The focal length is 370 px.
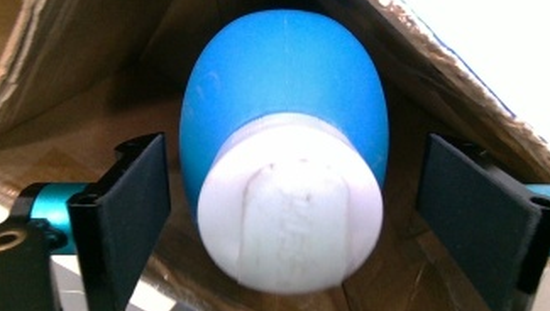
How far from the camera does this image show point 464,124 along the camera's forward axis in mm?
100

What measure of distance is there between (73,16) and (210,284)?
0.09 m

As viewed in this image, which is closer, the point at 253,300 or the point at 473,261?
the point at 473,261

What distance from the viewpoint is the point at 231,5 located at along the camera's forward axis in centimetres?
23.1

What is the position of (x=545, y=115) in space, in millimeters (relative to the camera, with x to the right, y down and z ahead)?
(191, -28, 264)

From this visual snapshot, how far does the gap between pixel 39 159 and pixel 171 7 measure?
0.15 m

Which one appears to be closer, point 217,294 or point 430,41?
point 430,41

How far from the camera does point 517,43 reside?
24.4 centimetres

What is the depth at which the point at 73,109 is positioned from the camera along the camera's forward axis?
14.0 centimetres

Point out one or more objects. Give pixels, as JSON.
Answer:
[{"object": "blue bottle", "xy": [285, 90]}, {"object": "white cap", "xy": [288, 207]}]

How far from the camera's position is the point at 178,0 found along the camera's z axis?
0.751ft

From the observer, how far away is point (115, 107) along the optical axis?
0.17 m

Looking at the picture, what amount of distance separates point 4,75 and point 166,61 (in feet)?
0.55

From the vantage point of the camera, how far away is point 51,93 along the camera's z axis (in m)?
0.12

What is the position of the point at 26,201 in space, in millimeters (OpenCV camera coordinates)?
(-49, 9, 70)

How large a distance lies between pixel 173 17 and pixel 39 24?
16.2 centimetres

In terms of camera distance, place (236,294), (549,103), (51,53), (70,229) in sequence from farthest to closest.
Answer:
(549,103) > (236,294) > (51,53) > (70,229)

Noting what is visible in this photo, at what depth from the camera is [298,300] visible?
0.15 metres
